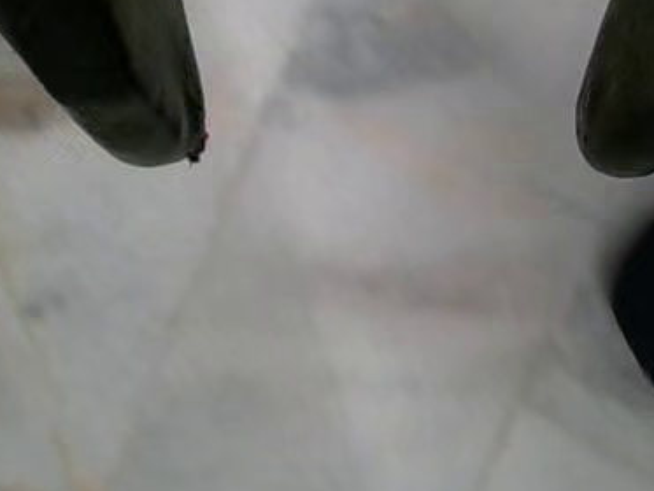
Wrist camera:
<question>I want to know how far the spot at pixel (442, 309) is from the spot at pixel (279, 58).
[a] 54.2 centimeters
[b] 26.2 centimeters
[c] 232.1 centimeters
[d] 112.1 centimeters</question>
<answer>b</answer>
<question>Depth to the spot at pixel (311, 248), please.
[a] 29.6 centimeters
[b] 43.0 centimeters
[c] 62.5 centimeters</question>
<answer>c</answer>
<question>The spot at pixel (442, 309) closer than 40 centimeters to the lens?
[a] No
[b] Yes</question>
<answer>a</answer>
